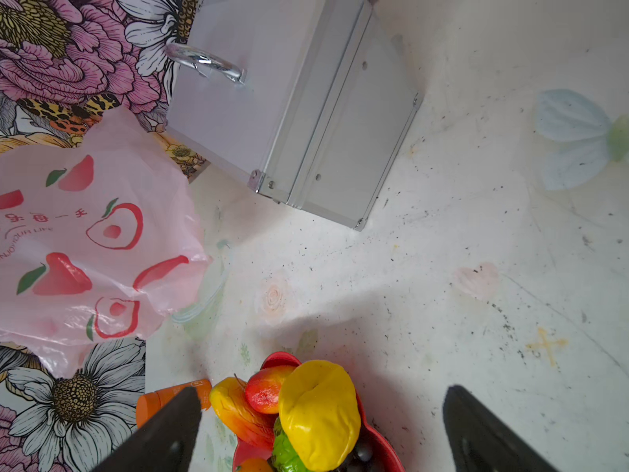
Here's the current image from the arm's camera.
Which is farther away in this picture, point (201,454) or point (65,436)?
point (65,436)
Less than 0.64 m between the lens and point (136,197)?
yes
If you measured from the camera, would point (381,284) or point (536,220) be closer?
point (536,220)
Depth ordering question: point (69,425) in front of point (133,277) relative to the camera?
no
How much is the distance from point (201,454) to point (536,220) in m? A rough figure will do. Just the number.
0.62
